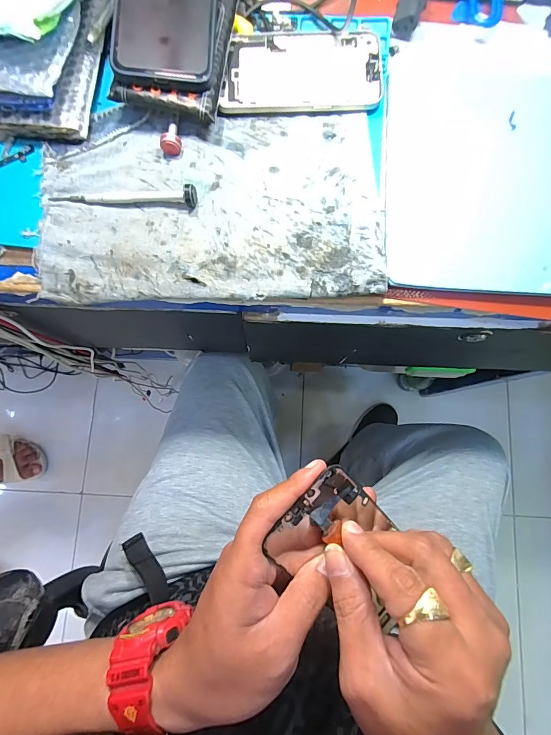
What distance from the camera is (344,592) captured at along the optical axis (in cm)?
20.5

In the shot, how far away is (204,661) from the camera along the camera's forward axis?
202 mm

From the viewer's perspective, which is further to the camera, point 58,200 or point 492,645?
point 58,200

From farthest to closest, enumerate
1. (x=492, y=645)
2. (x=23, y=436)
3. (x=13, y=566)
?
(x=13, y=566) → (x=23, y=436) → (x=492, y=645)

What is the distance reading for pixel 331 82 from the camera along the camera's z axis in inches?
12.88

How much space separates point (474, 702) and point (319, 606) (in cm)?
8.1

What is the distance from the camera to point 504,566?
1.061m

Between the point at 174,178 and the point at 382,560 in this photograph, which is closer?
the point at 382,560

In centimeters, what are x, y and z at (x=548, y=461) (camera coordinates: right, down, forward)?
(81.4, 28.0, 110.8)

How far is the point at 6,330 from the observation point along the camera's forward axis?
0.382 metres

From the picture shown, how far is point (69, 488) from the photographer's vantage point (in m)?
1.085

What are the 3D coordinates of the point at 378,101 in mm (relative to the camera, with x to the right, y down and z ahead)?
(91, -234, 327)

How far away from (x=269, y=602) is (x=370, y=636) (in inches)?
2.22

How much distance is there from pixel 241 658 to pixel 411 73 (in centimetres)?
47.2

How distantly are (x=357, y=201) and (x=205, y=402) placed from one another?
0.332 metres

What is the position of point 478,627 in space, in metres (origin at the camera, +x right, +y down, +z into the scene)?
(0.097, 0.125, 0.178)

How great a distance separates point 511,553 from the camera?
3.480 ft

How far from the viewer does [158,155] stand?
32.8 centimetres

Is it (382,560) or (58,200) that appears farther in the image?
(58,200)

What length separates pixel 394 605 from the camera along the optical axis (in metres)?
0.182

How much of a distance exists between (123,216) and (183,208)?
52mm

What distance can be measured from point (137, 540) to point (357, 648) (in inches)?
12.11

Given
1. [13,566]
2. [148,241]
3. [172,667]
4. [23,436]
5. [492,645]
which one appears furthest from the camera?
[13,566]
